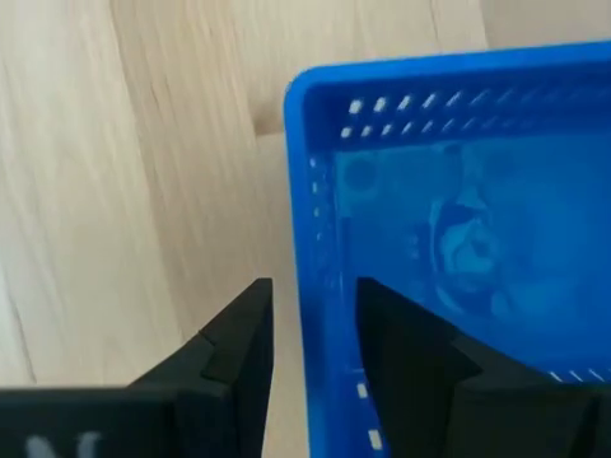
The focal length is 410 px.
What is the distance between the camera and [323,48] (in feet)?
0.526

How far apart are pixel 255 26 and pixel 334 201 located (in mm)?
75

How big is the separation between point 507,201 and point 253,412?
0.446 feet

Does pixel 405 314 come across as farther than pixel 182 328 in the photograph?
No

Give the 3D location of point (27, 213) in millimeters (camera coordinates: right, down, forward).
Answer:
(-115, -7, 163)

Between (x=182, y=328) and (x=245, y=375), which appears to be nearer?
(x=245, y=375)

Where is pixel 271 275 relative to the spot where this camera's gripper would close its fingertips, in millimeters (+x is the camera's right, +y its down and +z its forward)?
(-18, 0, 57)

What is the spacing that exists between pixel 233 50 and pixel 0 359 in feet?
0.532

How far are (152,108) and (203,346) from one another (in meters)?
0.124

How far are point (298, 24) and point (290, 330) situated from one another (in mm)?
121

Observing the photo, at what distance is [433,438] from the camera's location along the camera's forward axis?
0.226 ft

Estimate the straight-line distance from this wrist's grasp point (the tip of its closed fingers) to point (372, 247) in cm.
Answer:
6.1

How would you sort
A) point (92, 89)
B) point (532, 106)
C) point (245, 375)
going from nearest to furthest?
1. point (245, 375)
2. point (532, 106)
3. point (92, 89)

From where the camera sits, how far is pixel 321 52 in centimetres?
16.1

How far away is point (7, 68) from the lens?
0.159m

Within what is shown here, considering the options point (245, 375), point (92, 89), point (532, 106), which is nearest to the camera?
point (245, 375)

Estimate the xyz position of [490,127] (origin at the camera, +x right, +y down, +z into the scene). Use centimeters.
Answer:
(6.7, -3.7, 15.3)

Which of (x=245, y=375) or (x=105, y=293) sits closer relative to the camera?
(x=245, y=375)

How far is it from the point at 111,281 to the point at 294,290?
0.249 feet

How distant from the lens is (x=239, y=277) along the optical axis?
0.166 metres

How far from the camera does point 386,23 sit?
16.0cm

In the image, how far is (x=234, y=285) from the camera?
0.167 meters

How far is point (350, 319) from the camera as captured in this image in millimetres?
165

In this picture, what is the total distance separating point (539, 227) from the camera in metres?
0.166

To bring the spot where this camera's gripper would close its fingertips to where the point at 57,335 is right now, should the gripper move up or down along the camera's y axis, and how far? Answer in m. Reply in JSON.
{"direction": "down", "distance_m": 0.026}

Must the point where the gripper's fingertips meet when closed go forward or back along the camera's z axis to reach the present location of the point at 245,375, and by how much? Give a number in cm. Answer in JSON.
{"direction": "back", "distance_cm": 4.9}

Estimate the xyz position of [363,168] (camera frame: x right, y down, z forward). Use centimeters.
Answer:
(2.2, -2.4, 16.3)
